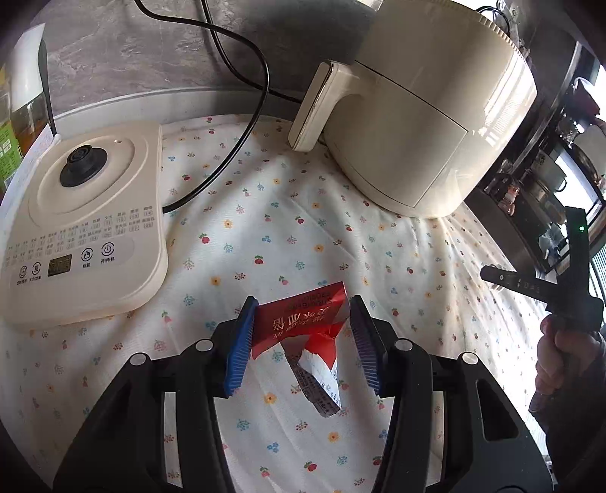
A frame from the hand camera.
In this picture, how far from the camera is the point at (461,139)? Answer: 17.0cm from the camera.
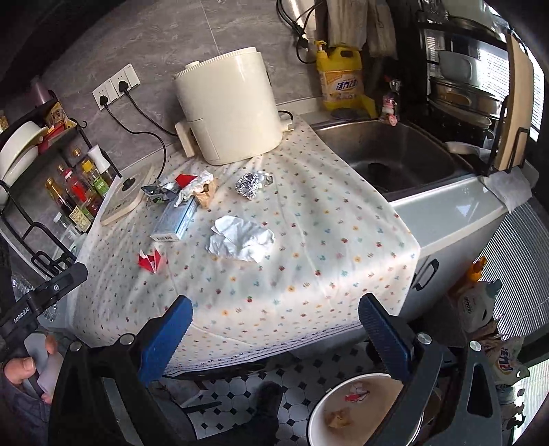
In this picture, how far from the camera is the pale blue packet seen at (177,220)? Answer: 34.9cm from the camera.
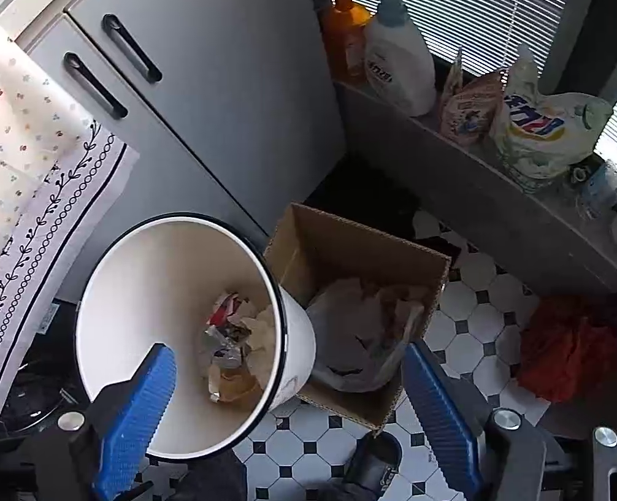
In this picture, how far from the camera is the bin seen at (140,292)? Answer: 43.0cm from the camera.
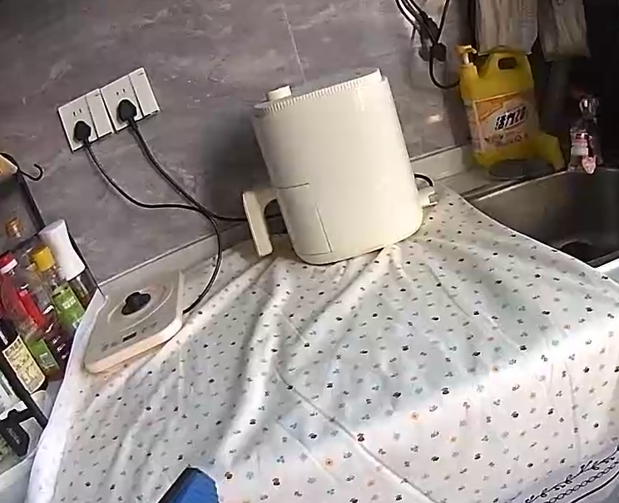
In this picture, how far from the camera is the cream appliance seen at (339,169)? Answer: 70.1cm from the camera.
